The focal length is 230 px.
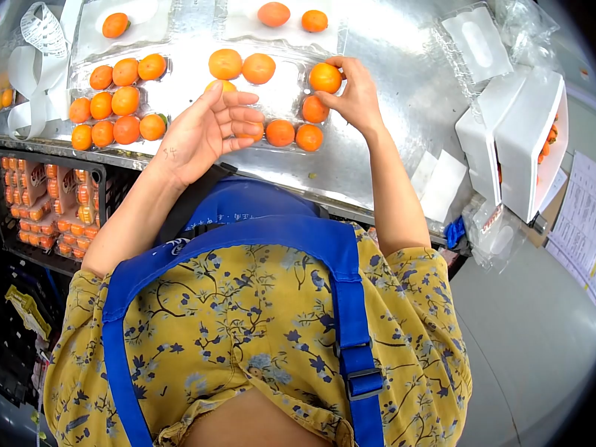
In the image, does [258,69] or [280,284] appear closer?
[280,284]

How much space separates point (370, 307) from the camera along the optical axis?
0.20m

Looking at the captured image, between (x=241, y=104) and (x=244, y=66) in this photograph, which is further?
(x=244, y=66)

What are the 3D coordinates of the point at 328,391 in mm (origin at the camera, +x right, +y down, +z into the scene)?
(24, 115, 126)

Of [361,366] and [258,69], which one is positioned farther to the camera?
[258,69]

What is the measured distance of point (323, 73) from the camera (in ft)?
0.98

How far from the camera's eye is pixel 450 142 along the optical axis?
49.1 cm

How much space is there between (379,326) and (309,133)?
1.038 feet

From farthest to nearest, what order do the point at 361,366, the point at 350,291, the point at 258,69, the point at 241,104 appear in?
the point at 258,69
the point at 241,104
the point at 350,291
the point at 361,366

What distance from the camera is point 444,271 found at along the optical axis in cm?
25.9

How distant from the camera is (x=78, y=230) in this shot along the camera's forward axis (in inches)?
14.40

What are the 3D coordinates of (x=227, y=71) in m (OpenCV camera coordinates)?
(-0.098, -0.226, 0.273)

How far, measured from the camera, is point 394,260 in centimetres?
29.6

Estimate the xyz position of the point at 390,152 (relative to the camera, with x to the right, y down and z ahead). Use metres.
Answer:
(0.132, -0.099, 0.296)

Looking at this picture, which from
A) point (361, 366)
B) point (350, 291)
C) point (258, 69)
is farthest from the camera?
point (258, 69)

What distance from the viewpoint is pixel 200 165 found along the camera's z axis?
23.7cm

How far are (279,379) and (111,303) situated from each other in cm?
13.9

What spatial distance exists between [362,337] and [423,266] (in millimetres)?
162

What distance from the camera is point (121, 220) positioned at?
20.3 cm

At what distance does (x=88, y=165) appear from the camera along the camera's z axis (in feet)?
0.93

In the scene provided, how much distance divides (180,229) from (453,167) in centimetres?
67.7

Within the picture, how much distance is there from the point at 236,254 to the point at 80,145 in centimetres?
37.4

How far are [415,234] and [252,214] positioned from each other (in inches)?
9.08
